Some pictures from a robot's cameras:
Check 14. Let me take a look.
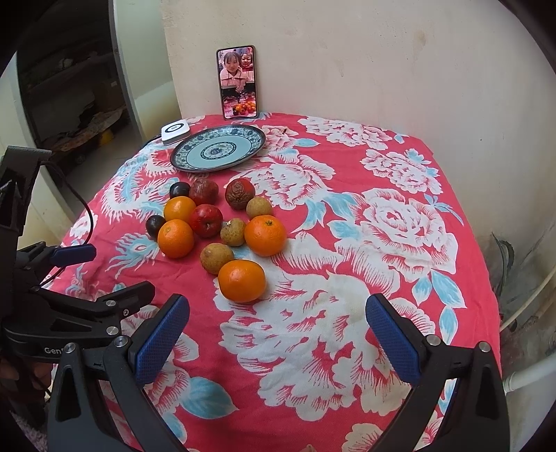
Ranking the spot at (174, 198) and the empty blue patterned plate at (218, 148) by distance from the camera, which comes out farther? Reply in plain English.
It's the empty blue patterned plate at (218, 148).
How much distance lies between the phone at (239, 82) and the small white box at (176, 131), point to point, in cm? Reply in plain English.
Looks like 15.8 cm.
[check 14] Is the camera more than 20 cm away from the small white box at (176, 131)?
yes
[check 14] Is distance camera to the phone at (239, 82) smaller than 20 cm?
no
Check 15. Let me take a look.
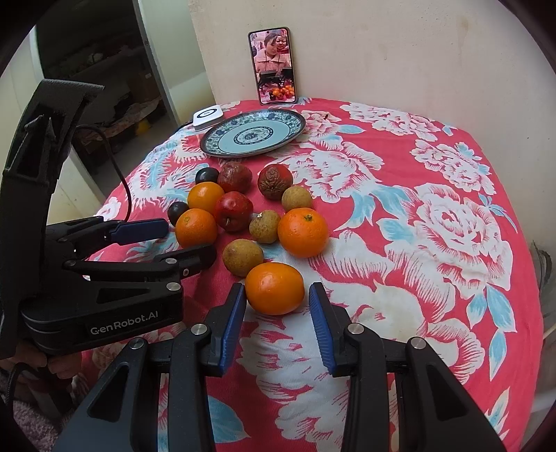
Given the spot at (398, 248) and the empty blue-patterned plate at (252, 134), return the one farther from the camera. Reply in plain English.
That would be the empty blue-patterned plate at (252, 134).
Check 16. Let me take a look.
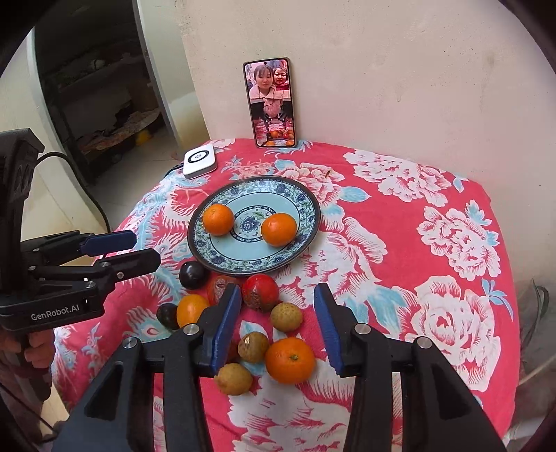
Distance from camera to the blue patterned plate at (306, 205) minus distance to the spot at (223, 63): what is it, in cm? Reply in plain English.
Roughly -4.0 cm.
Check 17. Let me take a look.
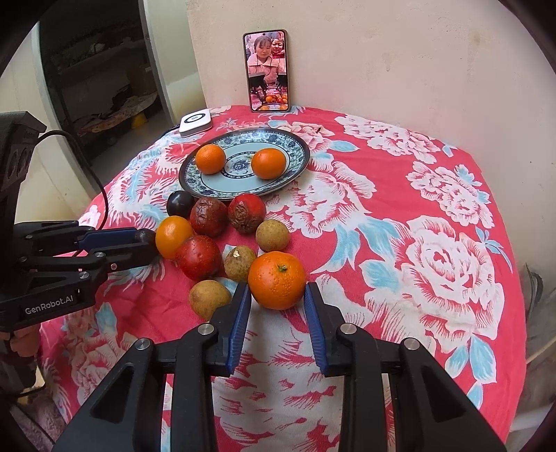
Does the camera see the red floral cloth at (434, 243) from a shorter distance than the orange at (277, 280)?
no
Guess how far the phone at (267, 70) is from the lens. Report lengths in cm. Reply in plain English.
Looks like 29.0 cm.
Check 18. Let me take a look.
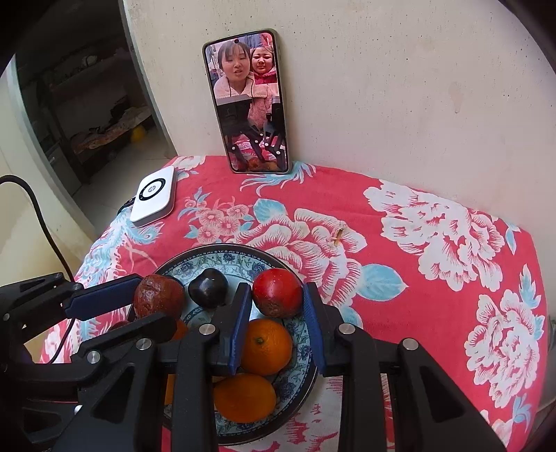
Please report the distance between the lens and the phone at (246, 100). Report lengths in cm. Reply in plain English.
Around 18.2 cm.
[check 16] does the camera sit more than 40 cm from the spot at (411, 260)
no
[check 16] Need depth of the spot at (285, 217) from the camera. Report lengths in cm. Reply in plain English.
The spot at (285, 217) sits about 20.0 cm away.
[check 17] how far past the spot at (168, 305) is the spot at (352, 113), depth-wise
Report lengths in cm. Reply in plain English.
By about 17.8 cm.
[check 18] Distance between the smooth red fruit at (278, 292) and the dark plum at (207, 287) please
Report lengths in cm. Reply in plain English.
Just about 5.1 cm.
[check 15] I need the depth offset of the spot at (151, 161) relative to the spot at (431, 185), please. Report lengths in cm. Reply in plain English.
12.3 cm, approximately.
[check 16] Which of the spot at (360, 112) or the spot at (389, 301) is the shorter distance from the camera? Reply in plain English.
the spot at (389, 301)
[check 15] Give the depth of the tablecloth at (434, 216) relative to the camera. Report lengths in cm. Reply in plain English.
15.3 cm, roughly.
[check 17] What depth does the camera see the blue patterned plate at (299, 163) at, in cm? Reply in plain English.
About 21.7 cm from the camera.
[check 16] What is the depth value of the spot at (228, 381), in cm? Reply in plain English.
Estimated at 11.8 cm.
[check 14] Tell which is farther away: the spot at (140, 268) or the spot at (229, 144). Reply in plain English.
the spot at (229, 144)
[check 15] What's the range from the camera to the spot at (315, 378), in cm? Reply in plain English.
It's roughly 9.8 cm from the lens.
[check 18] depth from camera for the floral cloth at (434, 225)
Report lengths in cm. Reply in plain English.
About 16.6 cm.
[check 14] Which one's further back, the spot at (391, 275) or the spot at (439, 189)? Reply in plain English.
the spot at (439, 189)
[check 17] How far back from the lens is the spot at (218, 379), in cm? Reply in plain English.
Close to 10.4 cm.
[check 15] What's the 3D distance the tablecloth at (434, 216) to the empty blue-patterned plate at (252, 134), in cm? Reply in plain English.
About 25.1 cm, straight-line.
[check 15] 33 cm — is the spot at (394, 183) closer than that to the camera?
yes
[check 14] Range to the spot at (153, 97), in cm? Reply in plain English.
Its depth is about 113.1 cm.
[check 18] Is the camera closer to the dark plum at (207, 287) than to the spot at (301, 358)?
no
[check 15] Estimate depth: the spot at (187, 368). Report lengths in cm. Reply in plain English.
5.5 cm, roughly.
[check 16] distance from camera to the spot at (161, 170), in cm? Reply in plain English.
Maybe 156.0 cm.
